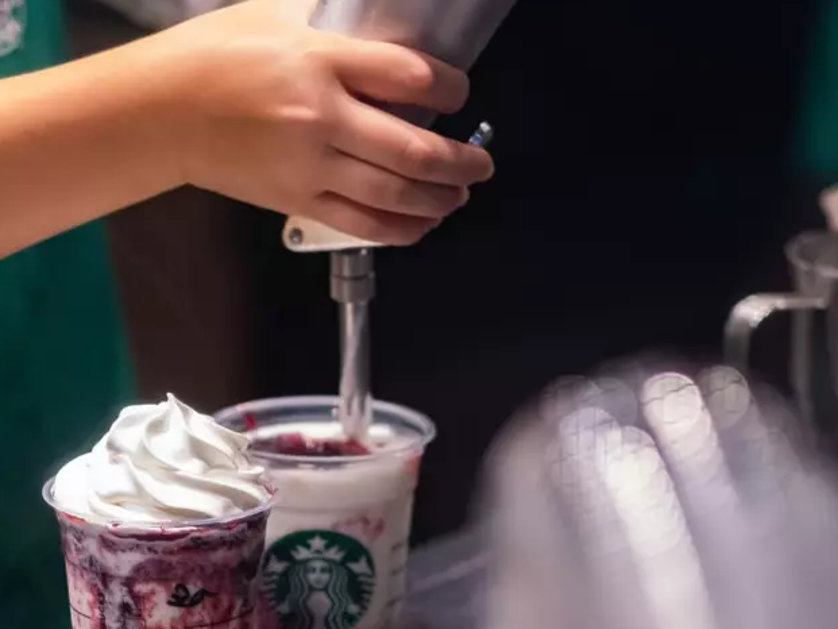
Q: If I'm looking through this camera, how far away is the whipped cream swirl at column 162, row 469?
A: Looks like 115.1 cm.
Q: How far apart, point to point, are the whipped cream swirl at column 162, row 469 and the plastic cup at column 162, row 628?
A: Looks like 6.6 cm.
